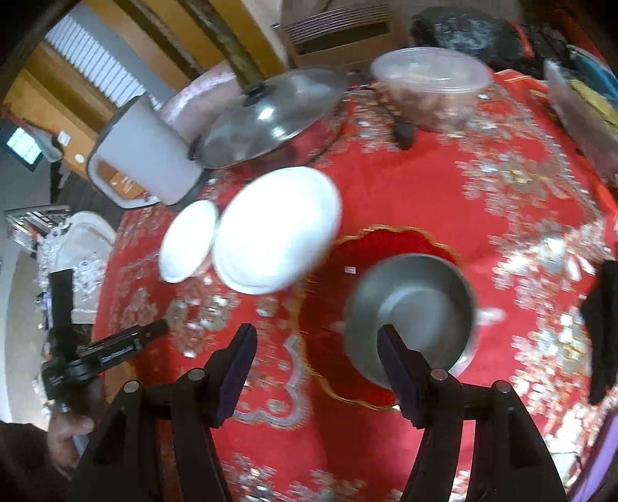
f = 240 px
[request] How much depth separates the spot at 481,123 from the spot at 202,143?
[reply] 105 mm
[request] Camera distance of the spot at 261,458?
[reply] 200 mm
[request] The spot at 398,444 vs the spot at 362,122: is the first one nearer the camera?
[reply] yes
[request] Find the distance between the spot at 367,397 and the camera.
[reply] 173 mm
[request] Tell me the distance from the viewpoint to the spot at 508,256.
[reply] 183 mm
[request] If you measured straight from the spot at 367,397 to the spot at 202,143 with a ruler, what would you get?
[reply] 443 mm
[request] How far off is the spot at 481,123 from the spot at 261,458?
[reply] 537 mm
